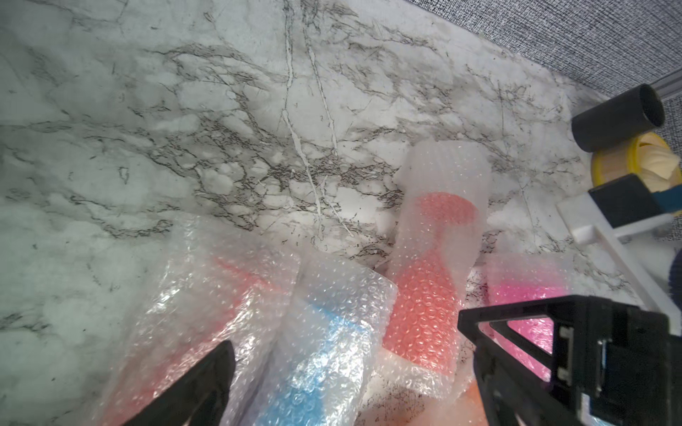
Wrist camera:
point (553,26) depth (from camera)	44.5 centimetres
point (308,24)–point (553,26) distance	46.2 centimetres
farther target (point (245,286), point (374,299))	point (374,299)
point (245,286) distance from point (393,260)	14.9 centimetres
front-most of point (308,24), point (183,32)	point (183,32)
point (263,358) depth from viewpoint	18.9 centimetres
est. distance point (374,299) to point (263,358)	10.1 centimetres
